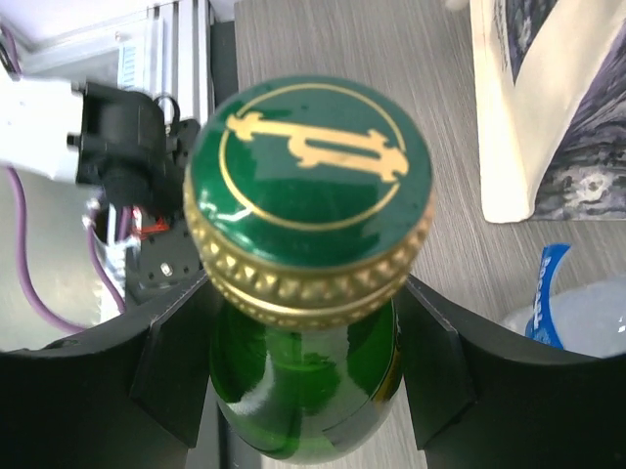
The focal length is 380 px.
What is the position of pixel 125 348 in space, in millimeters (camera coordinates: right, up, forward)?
(-36, -22, 72)

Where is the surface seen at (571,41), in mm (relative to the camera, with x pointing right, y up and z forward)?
(139, 104, 204)

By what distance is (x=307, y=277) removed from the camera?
6.8cm

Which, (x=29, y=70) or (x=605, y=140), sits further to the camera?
(x=29, y=70)

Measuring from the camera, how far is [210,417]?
352 millimetres

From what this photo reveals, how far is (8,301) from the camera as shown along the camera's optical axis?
0.440 meters

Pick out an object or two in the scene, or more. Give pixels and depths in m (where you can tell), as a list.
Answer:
- green bottle (303,401): 0.113 m
- water bottle (588,319)

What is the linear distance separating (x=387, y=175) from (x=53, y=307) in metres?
0.479

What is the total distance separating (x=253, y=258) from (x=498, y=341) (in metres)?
0.053

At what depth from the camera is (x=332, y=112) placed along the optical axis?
0.263 feet

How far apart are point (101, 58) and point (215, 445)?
52.5 cm

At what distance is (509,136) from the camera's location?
0.361 m

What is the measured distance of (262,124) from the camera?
0.078 meters

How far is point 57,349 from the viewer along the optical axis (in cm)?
6.9

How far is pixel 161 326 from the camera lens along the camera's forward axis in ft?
0.284

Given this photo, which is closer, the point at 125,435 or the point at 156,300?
the point at 125,435

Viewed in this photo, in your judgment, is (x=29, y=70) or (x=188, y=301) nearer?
(x=188, y=301)

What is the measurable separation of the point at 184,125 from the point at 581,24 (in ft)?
1.296
